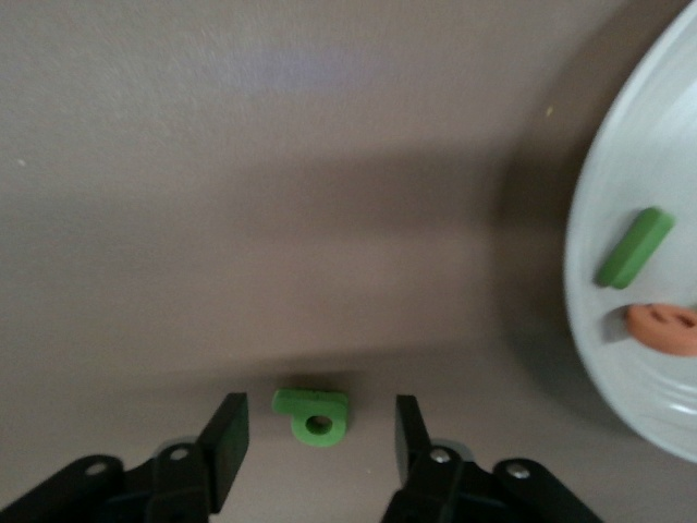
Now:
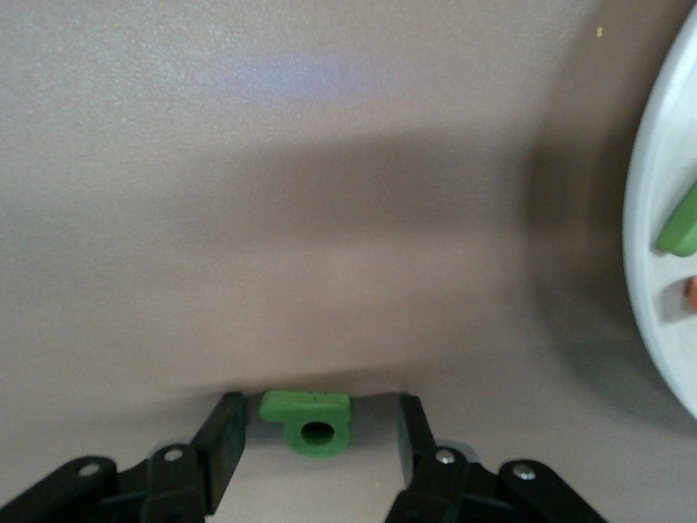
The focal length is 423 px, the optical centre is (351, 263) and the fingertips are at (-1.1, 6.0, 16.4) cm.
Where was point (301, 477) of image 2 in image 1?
[304, 461]
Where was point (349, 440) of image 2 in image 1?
[345, 431]
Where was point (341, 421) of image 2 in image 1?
[339, 415]
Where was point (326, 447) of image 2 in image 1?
[325, 436]
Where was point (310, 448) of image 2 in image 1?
[312, 437]
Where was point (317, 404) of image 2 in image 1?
[319, 401]
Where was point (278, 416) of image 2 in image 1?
[285, 411]
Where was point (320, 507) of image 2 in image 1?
[320, 488]
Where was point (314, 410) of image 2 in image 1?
[317, 406]
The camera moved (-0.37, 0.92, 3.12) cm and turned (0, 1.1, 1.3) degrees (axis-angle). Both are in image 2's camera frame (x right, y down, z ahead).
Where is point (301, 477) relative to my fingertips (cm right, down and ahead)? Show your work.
Same point in image 1: (304, 461)
Lens distortion: small, but the shift is too small to rely on once the turn is undone
Estimated depth ≈ 16.4 cm
Right of the camera = (x - centre x) · depth / focal length = (301 - 351) · 16.4 / 423 = -1.9 cm
Down from the camera = (y - centre y) · depth / focal length = (477 - 263) · 16.4 / 423 = 8.3 cm
From the fingertips = (right, down, depth) - fingertips = (-1.9, 8.3, 16.4) - (-1.1, 6.0, 16.4) = (-0.8, 2.3, 0.0) cm
Between the fingers? no
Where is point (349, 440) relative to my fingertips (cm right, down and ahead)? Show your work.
Same point in image 1: (345, 431)
Lens distortion: small
With the camera's turn undone = (345, 431) rotated by (0, -1.1, -1.3) degrees = (341, 431)
Disparity in y = 431 - 440 = -9 px, too small to triangulate
Estimated depth ≈ 15.1 cm
Right of the camera = (x - centre x) · depth / focal length = (349 - 351) · 15.1 / 423 = -0.1 cm
Down from the camera = (y - centre y) · depth / focal length = (440 - 263) · 15.1 / 423 = 6.3 cm
From the fingertips = (right, down, depth) - fingertips = (-0.1, 6.3, 15.1) - (-1.1, 6.0, 16.4) = (1.0, 0.3, -1.3) cm
Between the fingers? yes
